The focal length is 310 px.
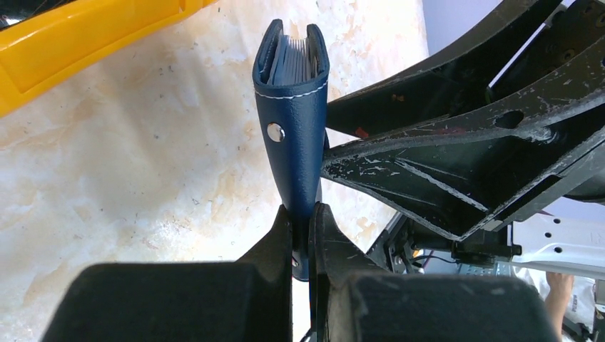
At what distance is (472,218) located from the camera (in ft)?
0.480

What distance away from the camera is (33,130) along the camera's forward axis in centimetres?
14.3

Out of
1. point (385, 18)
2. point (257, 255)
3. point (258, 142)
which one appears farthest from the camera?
point (385, 18)

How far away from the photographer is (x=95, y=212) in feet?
0.534

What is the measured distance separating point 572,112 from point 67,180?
0.705ft

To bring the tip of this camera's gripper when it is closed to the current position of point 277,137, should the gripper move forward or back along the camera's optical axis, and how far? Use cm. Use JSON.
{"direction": "back", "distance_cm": 4.9}

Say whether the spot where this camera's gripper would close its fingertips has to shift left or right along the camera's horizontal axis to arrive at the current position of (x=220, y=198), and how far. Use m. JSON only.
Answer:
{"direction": "left", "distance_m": 0.064}

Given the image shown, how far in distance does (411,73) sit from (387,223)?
334 millimetres

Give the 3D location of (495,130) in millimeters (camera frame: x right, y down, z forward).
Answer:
(69, -15, 113)

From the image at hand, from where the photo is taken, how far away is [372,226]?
41.9 centimetres

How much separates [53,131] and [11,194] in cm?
3.3

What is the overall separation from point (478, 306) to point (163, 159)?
19.5 cm

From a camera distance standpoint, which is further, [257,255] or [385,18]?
[385,18]

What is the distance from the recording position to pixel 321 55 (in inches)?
4.16

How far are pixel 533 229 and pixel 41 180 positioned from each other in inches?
19.18

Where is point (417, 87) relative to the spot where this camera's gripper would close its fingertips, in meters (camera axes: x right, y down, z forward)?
(0.056, -0.062, 0.009)

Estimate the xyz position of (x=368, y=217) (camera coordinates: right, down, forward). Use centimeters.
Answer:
(8.1, 6.2, 40.9)

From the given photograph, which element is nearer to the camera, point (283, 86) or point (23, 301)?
point (283, 86)

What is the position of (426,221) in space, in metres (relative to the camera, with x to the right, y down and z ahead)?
(0.059, 0.025, 0.153)

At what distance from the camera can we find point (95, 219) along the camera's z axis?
0.163 m

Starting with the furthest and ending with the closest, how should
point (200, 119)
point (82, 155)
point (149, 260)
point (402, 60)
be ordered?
point (402, 60), point (200, 119), point (149, 260), point (82, 155)

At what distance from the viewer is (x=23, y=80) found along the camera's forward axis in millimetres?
112

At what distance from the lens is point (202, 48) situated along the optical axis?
0.702 feet

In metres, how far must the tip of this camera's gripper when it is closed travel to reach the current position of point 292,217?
0.029

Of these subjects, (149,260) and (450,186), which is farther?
(149,260)

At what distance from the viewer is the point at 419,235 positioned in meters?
0.484

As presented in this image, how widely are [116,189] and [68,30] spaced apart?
0.084 meters
